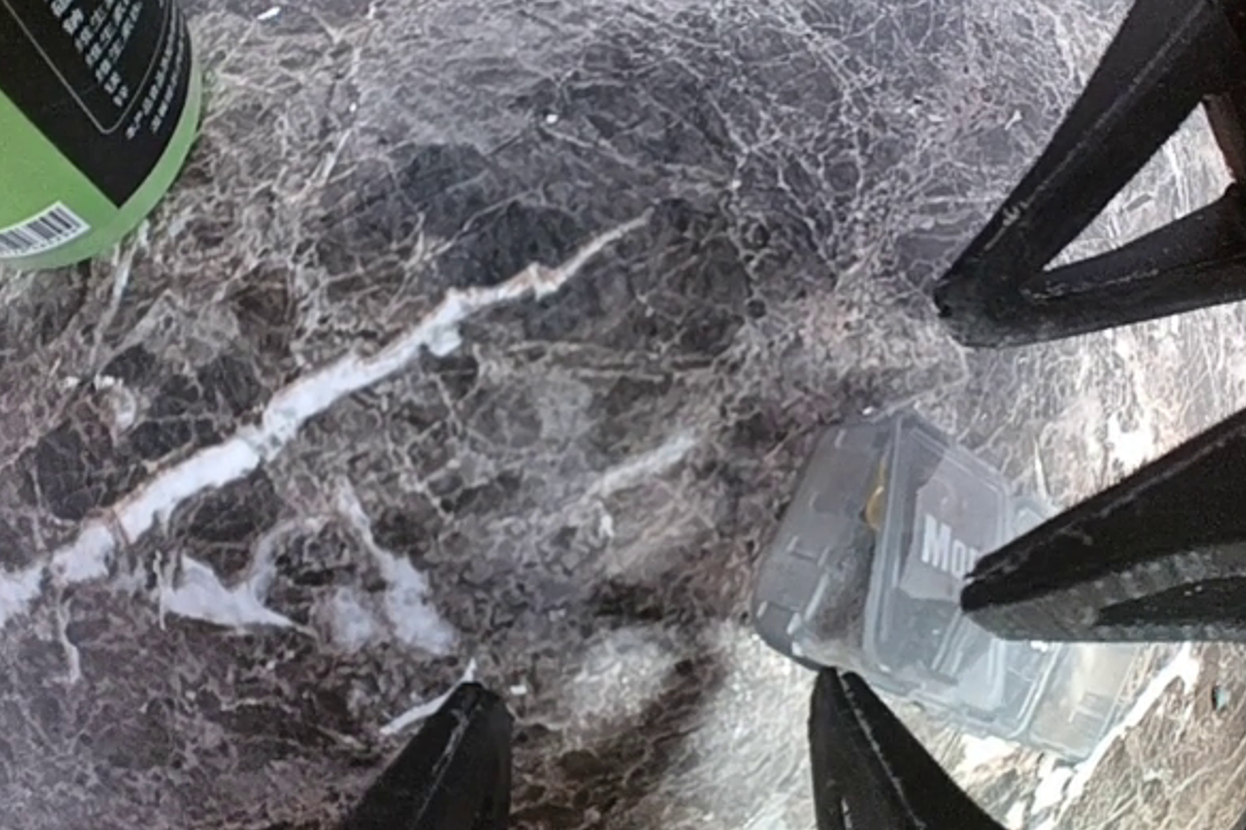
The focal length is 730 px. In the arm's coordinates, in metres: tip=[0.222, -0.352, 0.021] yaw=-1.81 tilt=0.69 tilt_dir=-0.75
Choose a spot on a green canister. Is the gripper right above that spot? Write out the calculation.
Green canister: at (92, 94)
Spot straight below the gripper: (632, 689)
Error right in the image ≈ -0.071 m
Error up in the image ≈ 0.073 m
Image right, in the arm's axes = (cos(yaw), sin(yaw)) = (cos(-1.81), sin(-1.81)) = (-0.237, -0.972)
Image up, in the arm's axes = (-sin(yaw), cos(yaw)) = (0.972, -0.237)
Move = error right · image right + error up · image up = -0.071 · (-0.237, -0.972) + 0.073 · (0.972, -0.237) = (0.088, 0.052) m
Goal = tip + move = (0.222, -0.352) + (0.088, 0.052) = (0.310, -0.300) m
Length of the move = √(0.088² + 0.052²) = 0.102 m
Lined up (within 0.02 m)? 0.102 ≥ 0.02, so no
